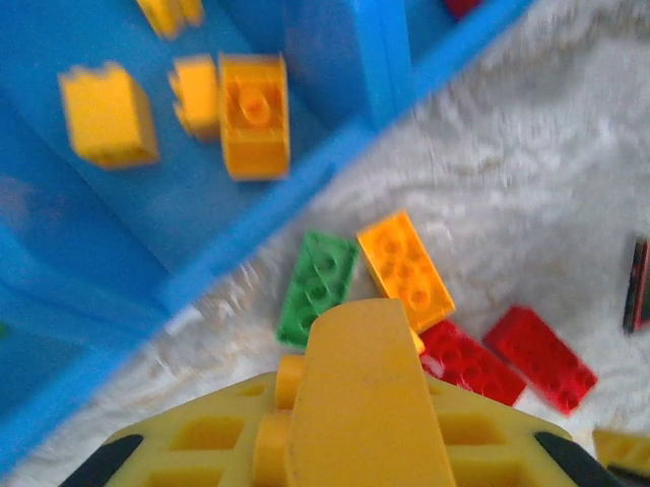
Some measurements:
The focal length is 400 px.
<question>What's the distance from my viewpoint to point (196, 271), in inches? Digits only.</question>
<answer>7.1</answer>
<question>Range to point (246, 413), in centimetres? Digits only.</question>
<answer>7.1</answer>
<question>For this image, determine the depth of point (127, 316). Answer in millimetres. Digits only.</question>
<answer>158</answer>
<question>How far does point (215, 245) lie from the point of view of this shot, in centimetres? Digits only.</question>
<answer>18.2</answer>
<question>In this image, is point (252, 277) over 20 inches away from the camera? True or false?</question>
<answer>false</answer>
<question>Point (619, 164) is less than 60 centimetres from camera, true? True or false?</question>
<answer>true</answer>
